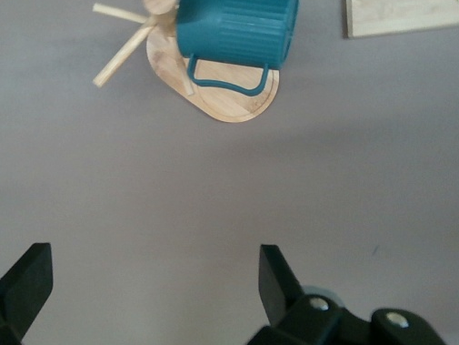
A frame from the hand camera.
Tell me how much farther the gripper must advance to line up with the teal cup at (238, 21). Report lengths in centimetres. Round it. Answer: Around 15 centimetres forward.
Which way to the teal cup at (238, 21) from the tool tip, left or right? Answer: Hmm, right.
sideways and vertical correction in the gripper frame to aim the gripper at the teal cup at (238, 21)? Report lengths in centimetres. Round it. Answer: It's 6 centimetres right and 14 centimetres up in the gripper's frame.
